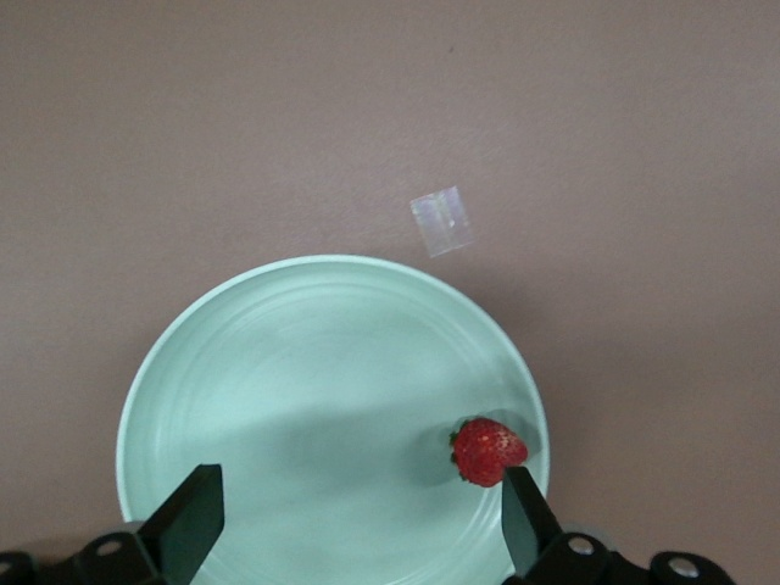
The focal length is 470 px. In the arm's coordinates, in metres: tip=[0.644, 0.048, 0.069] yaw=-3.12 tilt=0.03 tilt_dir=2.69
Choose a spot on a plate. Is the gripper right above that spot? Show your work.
Plate: at (321, 377)
Where the gripper would land: (369, 407)
Offset right in the image ≈ -0.024 m
Offset up in the image ≈ 0.017 m
Image right, in the arm's axes = (cos(yaw), sin(yaw)) = (cos(-3.12), sin(-3.12)) = (-1.000, -0.022)
Image up, in the arm's axes = (-sin(yaw), cos(yaw)) = (0.022, -1.000)
Move = offset right · image right + offset up · image up = -0.024 · (-1.000, -0.022) + 0.017 · (0.022, -1.000) = (0.024, -0.016) m
Target = tip + move = (0.644, 0.048) + (0.024, -0.016) = (0.668, 0.032) m
Length of the move = √(0.024² + (-0.016)²) = 0.029 m
Lined up (within 0.02 m)? 0.029 ≥ 0.02, so no
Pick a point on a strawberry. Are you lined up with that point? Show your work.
Strawberry: at (485, 447)
Where the gripper would land: (369, 407)
Offset right in the image ≈ 0.053 m
Offset up in the image ≈ -0.011 m
Image right, in the arm's axes = (cos(yaw), sin(yaw)) = (cos(-3.12), sin(-3.12)) = (-1.000, -0.022)
Image up, in the arm's axes = (-sin(yaw), cos(yaw)) = (0.022, -1.000)
Move = offset right · image right + offset up · image up = 0.053 · (-1.000, -0.022) + (-0.011) · (0.022, -1.000) = (-0.053, 0.010) m
Target = tip + move = (0.644, 0.048) + (-0.053, 0.010) = (0.591, 0.058) m
Length of the move = √((-0.053)² + 0.010²) = 0.054 m
Lined up (within 0.02 m)? 0.054 ≥ 0.02, so no
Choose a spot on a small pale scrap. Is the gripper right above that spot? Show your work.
Small pale scrap: at (440, 213)
Where the gripper would land: (369, 407)
Offset right in the image ≈ 0.037 m
Offset up in the image ≈ 0.096 m
Image right, in the arm's axes = (cos(yaw), sin(yaw)) = (cos(-3.12), sin(-3.12)) = (-1.000, -0.022)
Image up, in the arm's axes = (-sin(yaw), cos(yaw)) = (0.022, -1.000)
Move = offset right · image right + offset up · image up = 0.037 · (-1.000, -0.022) + 0.096 · (0.022, -1.000) = (-0.035, -0.097) m
Target = tip + move = (0.644, 0.048) + (-0.035, -0.097) = (0.609, -0.049) m
Length of the move = √((-0.035)² + (-0.097)²) = 0.103 m
Lined up (within 0.02 m)? 0.103 ≥ 0.02, so no
